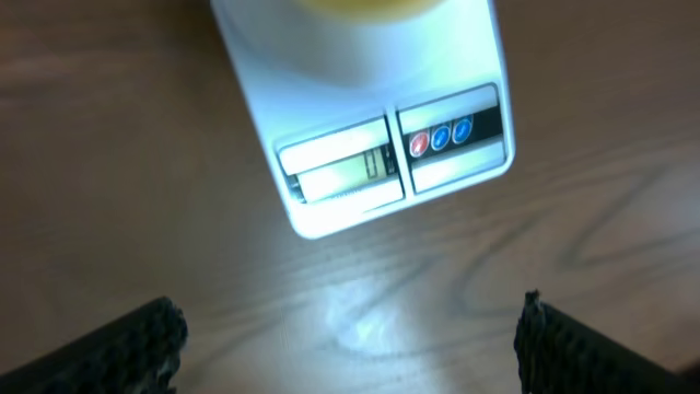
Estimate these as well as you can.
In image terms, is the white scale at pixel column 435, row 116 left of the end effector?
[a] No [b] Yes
a
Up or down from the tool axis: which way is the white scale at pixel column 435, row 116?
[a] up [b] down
a
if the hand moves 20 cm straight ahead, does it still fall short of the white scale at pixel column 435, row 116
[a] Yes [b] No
b
